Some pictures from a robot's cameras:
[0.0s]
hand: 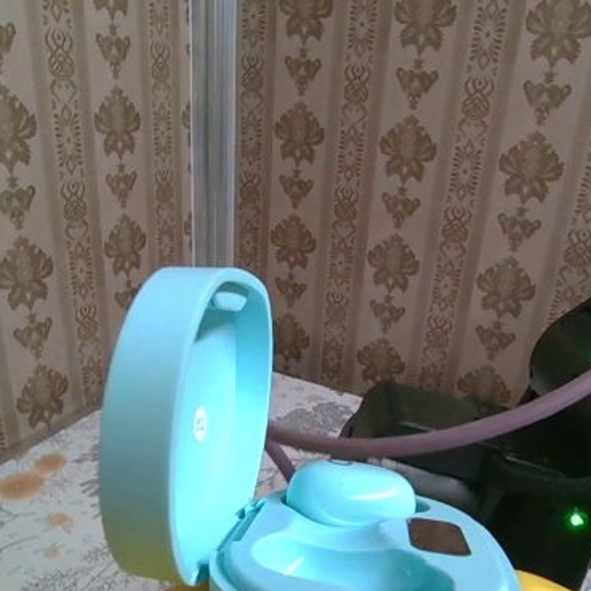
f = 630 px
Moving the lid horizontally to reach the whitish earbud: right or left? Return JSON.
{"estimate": "right"}
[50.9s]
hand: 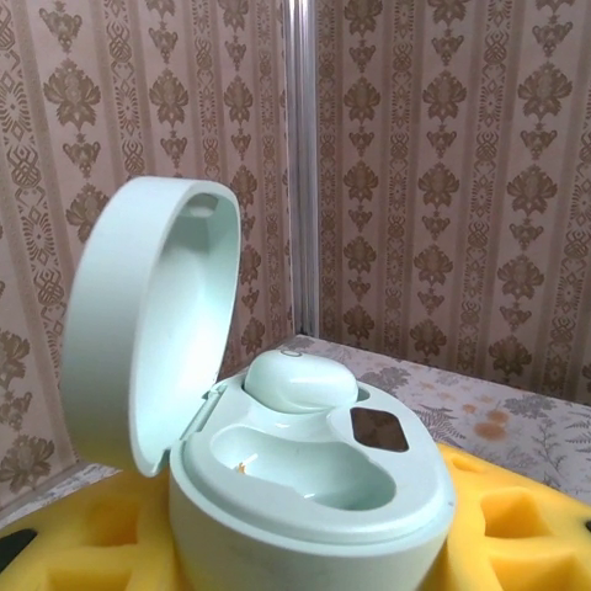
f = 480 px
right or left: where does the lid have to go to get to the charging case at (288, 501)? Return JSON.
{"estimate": "right"}
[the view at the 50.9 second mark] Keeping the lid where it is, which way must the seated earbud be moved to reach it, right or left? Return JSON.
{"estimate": "left"}
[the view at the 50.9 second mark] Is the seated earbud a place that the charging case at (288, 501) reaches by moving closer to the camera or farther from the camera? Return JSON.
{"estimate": "farther"}
